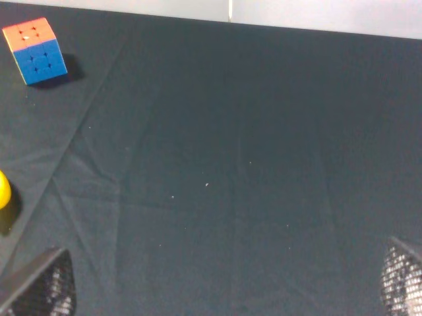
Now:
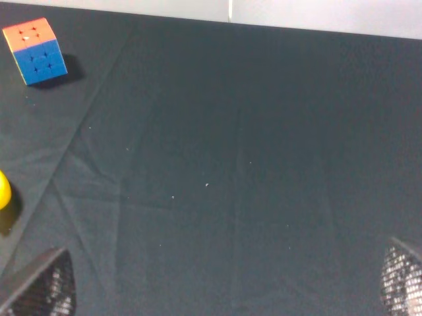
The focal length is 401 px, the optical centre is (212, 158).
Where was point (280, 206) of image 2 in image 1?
[280, 206]
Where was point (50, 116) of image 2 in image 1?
[50, 116]
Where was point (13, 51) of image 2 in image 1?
[13, 51]
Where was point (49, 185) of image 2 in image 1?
[49, 185]
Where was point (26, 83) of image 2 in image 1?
[26, 83]
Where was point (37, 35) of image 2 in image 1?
[37, 34]
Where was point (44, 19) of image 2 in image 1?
[44, 19]
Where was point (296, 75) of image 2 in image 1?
[296, 74]
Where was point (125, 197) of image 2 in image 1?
[125, 196]
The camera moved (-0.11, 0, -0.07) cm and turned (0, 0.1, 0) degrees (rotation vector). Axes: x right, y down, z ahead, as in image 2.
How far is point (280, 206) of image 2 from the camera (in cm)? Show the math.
In image 1: (280, 206)
Lens distortion: small
With the camera's turn undone = (280, 206) rotated by (0, -0.1, 0) degrees = (279, 206)
Shift in x = 279 − 280 = -1 px, too small to triangulate
Depth by eye ≈ 42.6 cm
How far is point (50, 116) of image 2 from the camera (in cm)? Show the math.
In image 1: (50, 116)
Lens distortion: small
With the camera's turn undone = (50, 116) rotated by (0, -0.1, 0) degrees = (49, 116)
Shift in x = 49 − 50 = -1 px, too small to triangulate
Depth by eye ≈ 50.8 cm
